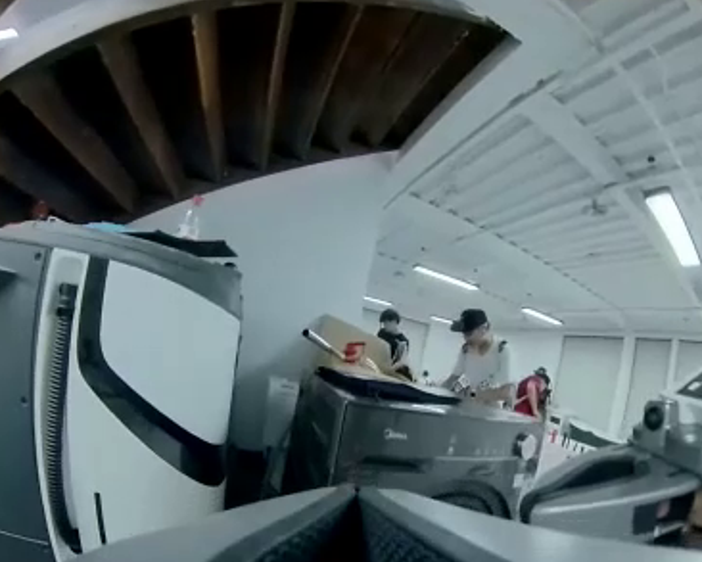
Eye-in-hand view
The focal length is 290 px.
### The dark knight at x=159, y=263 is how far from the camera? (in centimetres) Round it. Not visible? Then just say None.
None

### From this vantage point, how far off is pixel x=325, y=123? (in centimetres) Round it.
176 centimeters

